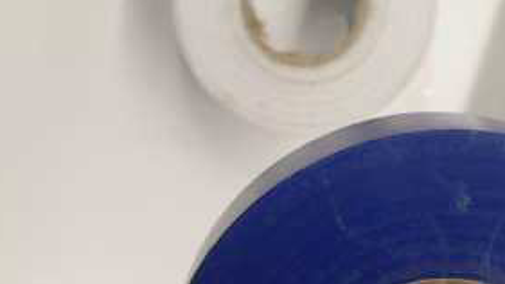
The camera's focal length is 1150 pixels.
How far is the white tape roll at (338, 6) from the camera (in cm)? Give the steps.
Physical span ≈ 7.6 cm
Edge pixels: (175, 6), (435, 6)
Span in pixels = 435 − 175 = 260 px
Depth = focal length × physical span / span in pixels = 1150 × 7.6 / 260 = 33.6 cm
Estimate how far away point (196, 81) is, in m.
0.359
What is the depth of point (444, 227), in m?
0.140
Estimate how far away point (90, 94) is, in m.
0.360
